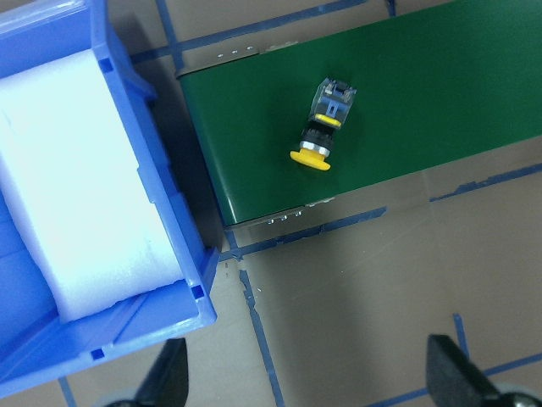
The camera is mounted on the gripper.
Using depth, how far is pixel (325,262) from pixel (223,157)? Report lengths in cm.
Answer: The distance is about 18.4 cm.
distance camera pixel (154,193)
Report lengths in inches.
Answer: I'd estimate 12.1 in.
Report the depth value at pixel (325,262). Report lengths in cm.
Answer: Estimated at 46.8 cm.
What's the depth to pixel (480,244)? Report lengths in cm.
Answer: Estimated at 47.8 cm.
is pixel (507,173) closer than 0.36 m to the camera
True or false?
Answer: False.
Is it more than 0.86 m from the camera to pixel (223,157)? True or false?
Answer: False.
